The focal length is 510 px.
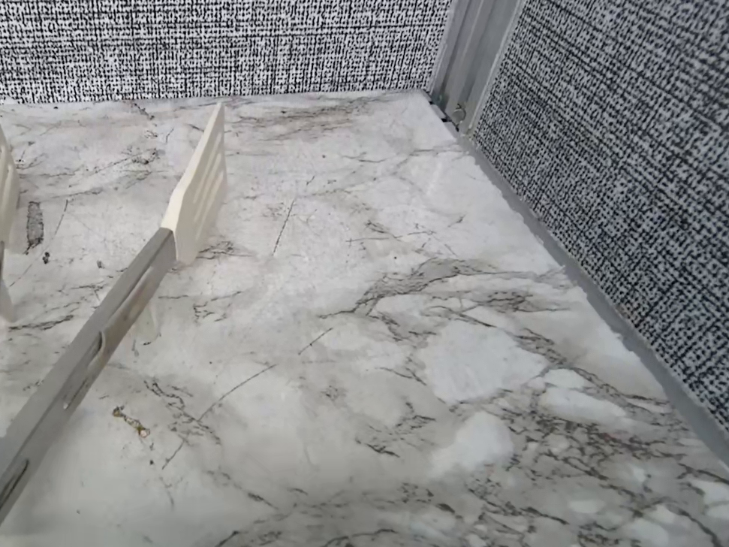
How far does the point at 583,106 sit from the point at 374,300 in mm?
223

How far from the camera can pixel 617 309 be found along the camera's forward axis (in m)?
0.389

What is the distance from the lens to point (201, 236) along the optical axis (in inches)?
10.15

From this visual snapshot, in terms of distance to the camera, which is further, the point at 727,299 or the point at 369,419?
the point at 727,299

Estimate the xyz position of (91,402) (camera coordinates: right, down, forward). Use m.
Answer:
(-0.113, 0.050, 0.187)

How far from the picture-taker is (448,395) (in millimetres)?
238

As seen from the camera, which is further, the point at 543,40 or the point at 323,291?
the point at 543,40

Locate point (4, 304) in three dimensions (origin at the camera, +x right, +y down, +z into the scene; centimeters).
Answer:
(-16.4, 1.2, 19.7)

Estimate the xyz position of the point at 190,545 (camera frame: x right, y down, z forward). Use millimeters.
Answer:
(-59, 88, 161)

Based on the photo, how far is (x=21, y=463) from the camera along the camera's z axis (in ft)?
0.426

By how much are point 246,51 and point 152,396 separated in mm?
325

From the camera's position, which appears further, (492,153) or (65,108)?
(492,153)

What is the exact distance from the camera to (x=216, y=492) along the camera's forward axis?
0.580 feet

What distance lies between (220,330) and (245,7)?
291 millimetres

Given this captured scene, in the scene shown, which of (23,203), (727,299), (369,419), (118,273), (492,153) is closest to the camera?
(369,419)

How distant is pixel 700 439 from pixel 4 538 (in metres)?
0.275

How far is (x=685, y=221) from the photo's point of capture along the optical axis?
1.148 feet

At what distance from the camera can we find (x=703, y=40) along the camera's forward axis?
339mm

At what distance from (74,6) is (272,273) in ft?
0.914

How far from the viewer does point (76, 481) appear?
0.534ft

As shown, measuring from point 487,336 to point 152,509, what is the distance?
17.4 cm

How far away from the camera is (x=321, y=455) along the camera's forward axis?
0.657 feet

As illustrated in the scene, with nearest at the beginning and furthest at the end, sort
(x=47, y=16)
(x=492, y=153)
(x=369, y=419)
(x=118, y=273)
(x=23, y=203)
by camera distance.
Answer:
(x=369, y=419)
(x=118, y=273)
(x=23, y=203)
(x=47, y=16)
(x=492, y=153)
